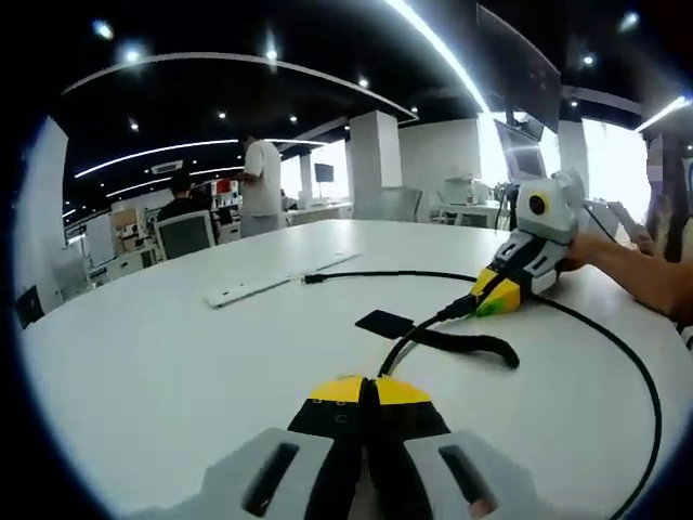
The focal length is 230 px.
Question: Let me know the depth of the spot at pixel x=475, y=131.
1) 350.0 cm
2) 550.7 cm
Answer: 1) 350.0 cm

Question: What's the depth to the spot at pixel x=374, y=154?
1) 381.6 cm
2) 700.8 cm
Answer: 1) 381.6 cm

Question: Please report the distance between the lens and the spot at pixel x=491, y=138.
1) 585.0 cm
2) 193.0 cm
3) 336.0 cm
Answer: 3) 336.0 cm

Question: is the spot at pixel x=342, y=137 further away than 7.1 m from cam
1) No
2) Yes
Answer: 1) No

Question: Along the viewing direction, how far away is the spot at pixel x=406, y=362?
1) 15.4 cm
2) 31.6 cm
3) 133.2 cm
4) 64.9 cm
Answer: 1) 15.4 cm

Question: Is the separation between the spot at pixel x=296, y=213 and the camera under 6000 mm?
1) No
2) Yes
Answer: 2) Yes

